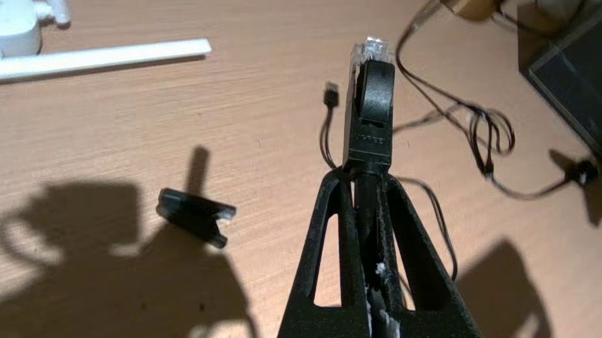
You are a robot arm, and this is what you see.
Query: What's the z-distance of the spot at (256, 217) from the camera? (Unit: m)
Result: 0.396 meters
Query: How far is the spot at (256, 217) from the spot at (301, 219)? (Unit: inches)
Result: 1.7 inches
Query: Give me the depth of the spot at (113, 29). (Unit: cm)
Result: 45.5 centimeters
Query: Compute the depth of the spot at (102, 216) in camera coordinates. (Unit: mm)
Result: 358 millimeters
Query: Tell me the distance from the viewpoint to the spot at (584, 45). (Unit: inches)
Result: 21.4 inches
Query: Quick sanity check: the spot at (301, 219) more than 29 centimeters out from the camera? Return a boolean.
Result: True
